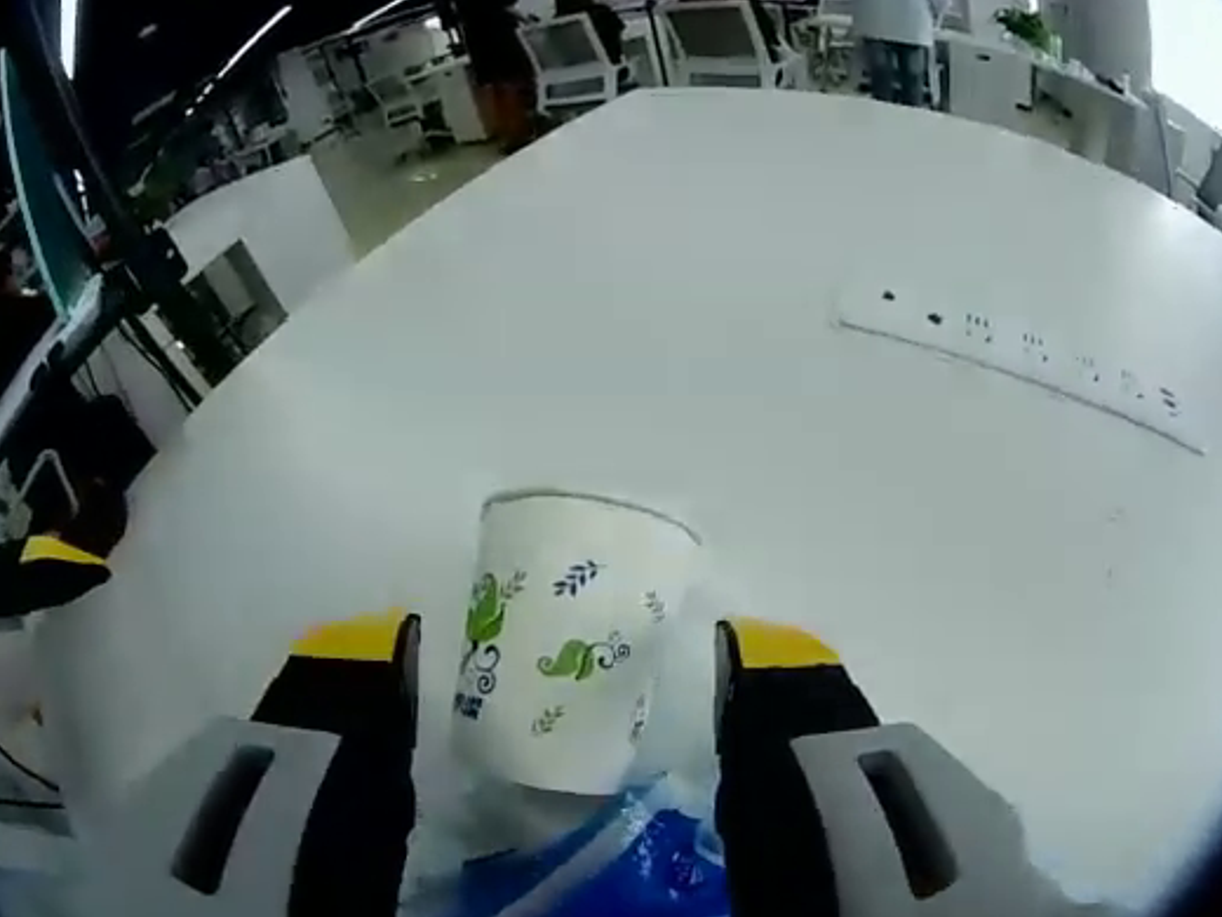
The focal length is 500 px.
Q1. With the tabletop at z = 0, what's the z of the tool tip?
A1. Approximately 1.9 inches.

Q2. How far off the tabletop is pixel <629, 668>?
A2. Approximately 1.9 inches.

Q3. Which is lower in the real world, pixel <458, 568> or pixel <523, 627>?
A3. Pixel <458, 568>.

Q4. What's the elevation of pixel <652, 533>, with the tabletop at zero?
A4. Approximately 2.3 inches.

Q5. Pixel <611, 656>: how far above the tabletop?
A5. Approximately 2.1 inches.

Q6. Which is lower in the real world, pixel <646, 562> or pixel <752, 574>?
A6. Pixel <752, 574>.

